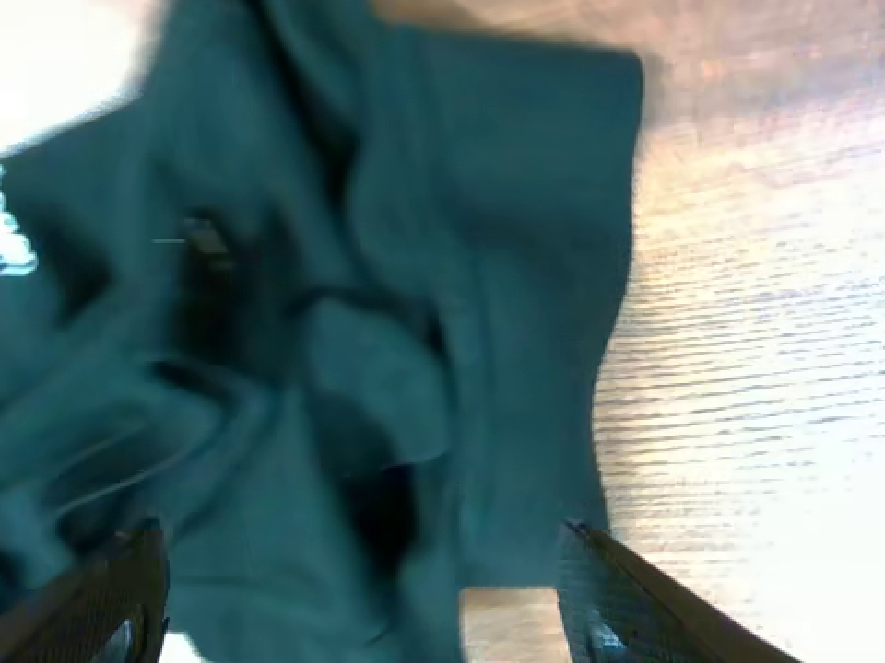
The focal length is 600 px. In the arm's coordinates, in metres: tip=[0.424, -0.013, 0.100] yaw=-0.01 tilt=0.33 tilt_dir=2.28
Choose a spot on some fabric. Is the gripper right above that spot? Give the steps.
Fabric: pixel (235, 323)
Going straight down, the gripper lands at: (445, 384)
Error right in the image ≈ -0.075 m
Error up in the image ≈ 0.015 m
Image right, in the arm's axes = (cos(yaw), sin(yaw)) = (cos(-0.01), sin(-0.01)) = (1.000, -0.010)
Image up, in the arm's axes = (-sin(yaw), cos(yaw)) = (0.010, 1.000)
Move = error right × image right + error up × image up = -0.075 × (1.000, -0.010) + 0.015 × (0.010, 1.000) = (-0.075, 0.016) m
Target = tip + move = (0.424, -0.013) + (-0.075, 0.016) = (0.349, 0.003) m
Length of the move = √((-0.075)² + 0.016²) = 0.077 m
Lined up (within 0.02 m)? 0.077 ≥ 0.02, so no
